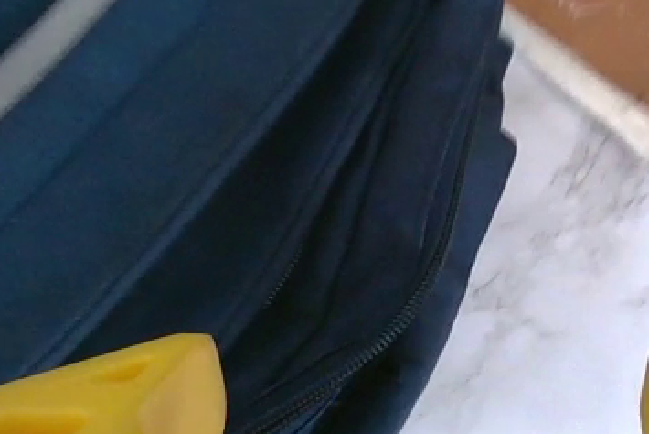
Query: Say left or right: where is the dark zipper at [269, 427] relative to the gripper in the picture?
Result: left
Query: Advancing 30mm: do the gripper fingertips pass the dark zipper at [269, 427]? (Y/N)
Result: N
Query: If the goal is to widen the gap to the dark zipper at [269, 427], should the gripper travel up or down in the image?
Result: up
